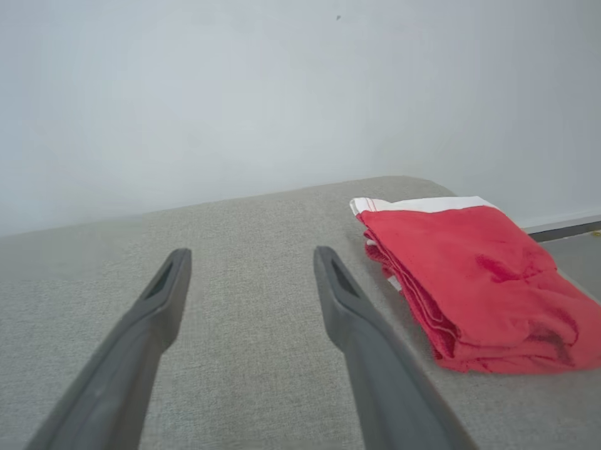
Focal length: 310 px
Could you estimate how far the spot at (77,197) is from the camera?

That's 523 mm.

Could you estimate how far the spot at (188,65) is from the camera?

That's 467 mm.

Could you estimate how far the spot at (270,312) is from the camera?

That's 247 mm.

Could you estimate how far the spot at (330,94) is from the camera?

That's 544 mm.

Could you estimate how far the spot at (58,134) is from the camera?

That's 464 mm.

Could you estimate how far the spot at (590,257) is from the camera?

That's 807 mm.

